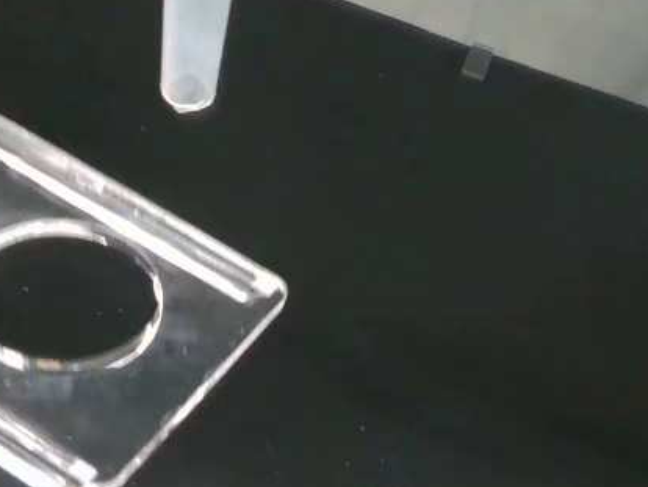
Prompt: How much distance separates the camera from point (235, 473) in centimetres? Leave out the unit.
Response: 41.4

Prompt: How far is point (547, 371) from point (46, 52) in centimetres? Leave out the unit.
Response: 36.0

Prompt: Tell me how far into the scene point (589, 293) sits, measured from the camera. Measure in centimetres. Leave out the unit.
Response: 55.1

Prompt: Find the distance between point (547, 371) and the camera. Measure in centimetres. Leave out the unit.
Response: 49.8

